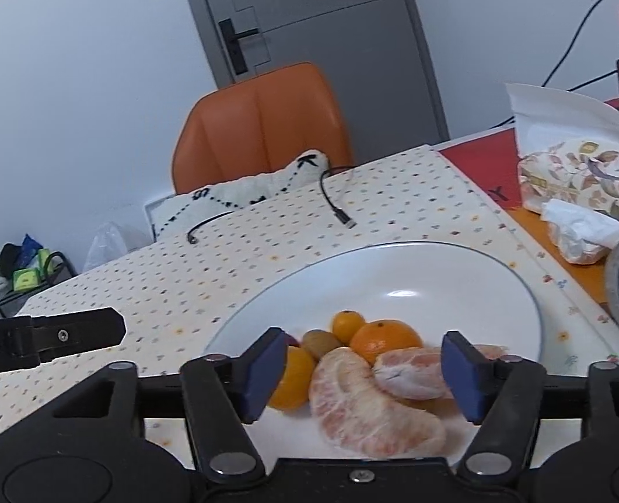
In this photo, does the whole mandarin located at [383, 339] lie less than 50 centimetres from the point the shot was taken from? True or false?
true

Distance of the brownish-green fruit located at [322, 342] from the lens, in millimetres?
265

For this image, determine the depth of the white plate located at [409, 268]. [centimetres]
30.2

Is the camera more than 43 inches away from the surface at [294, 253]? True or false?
false

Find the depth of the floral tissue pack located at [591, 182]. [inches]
11.0

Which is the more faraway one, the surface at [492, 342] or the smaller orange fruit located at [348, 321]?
smaller orange fruit located at [348, 321]

